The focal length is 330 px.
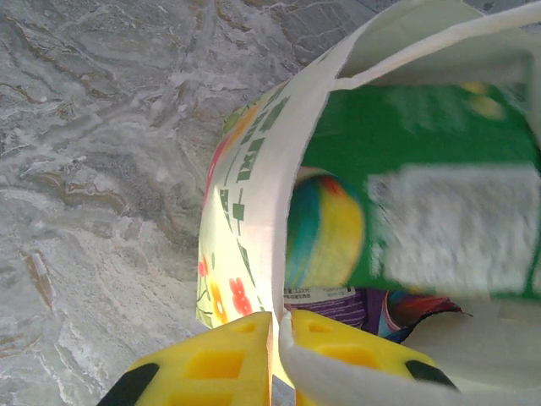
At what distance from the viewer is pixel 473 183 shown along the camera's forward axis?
15.1 centimetres

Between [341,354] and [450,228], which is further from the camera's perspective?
[450,228]

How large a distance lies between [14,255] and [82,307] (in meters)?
0.071

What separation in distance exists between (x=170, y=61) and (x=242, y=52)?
85 mm

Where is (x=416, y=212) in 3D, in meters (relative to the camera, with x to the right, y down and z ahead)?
(0.066, 0.004, 0.154)

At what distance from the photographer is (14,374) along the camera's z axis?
26.9 cm

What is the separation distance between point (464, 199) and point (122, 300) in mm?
290

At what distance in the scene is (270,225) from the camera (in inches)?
3.85

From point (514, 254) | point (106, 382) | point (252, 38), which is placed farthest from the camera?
point (252, 38)

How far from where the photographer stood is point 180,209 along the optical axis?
0.337 m

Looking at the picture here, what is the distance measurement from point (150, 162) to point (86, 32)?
0.143m

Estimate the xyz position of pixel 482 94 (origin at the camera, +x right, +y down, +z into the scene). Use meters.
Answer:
(0.105, -0.055, 0.166)

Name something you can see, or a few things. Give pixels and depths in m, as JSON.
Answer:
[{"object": "yellow-and-teal packet", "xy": [326, 228], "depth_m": 0.162}, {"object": "purple packet", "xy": [338, 307], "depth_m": 0.193}]

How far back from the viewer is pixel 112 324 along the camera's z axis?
0.300 meters

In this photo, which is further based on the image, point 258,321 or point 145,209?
point 145,209

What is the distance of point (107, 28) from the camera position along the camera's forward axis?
33.3 centimetres

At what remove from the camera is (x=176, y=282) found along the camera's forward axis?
1.066ft

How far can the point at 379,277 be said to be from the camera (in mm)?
160
